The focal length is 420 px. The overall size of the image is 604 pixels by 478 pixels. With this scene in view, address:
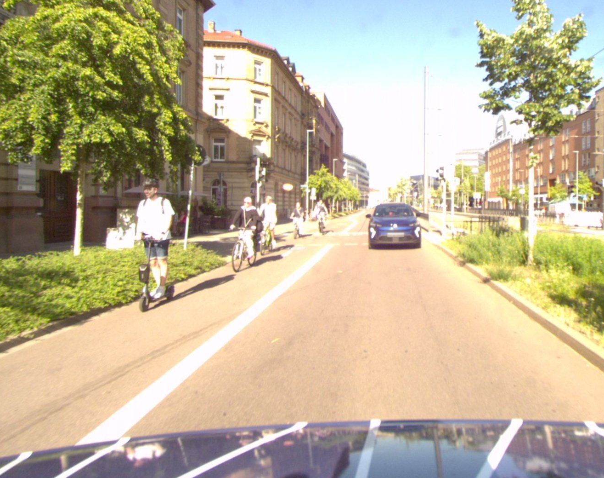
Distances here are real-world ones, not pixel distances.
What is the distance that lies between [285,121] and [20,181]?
3415 centimetres

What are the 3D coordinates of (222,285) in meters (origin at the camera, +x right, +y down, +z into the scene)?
(-1.58, 0.98, 9.67)

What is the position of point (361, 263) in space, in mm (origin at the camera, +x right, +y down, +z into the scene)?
(1789, 674, 11694)

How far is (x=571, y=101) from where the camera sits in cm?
711

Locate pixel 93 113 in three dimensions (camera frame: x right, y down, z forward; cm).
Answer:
(-397, -250, 902)

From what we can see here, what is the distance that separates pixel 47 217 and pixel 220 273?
7908 mm

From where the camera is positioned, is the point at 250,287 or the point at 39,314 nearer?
the point at 39,314

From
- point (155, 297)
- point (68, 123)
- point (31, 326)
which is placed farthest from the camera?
point (68, 123)

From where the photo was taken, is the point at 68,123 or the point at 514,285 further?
the point at 68,123

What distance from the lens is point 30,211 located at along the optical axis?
14206 millimetres

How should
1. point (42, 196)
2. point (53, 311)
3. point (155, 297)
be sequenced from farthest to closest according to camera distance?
point (42, 196), point (155, 297), point (53, 311)

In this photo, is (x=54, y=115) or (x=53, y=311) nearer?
(x=53, y=311)

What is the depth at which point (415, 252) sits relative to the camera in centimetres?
1329

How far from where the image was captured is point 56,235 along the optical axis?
16.2 metres

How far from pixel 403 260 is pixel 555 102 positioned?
5.80 metres

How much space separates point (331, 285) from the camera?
8.89 meters

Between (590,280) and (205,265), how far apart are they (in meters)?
8.80

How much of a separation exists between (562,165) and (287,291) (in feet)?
266

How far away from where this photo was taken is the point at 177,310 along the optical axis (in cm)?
757

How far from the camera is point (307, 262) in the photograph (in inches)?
493

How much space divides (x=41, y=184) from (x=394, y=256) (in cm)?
1182

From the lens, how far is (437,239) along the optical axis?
16991 millimetres

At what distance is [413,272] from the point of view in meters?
9.74
